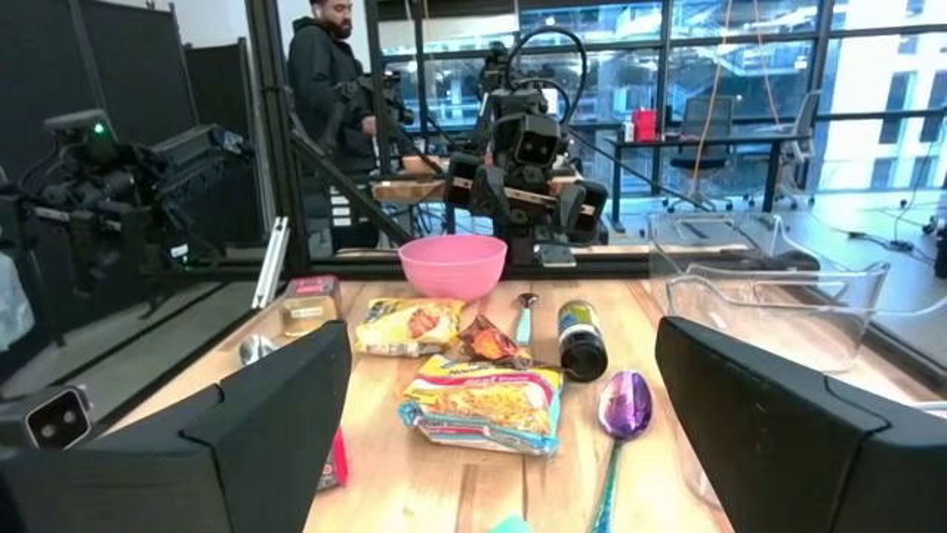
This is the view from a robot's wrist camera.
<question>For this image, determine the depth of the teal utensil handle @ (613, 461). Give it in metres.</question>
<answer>0.356 metres</answer>
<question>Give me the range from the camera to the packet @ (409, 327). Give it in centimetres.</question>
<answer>51.8 centimetres</answer>
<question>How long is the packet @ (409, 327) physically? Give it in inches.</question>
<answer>4.3 inches</answer>
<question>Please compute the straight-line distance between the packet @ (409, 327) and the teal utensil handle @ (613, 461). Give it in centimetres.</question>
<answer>24.8 centimetres</answer>
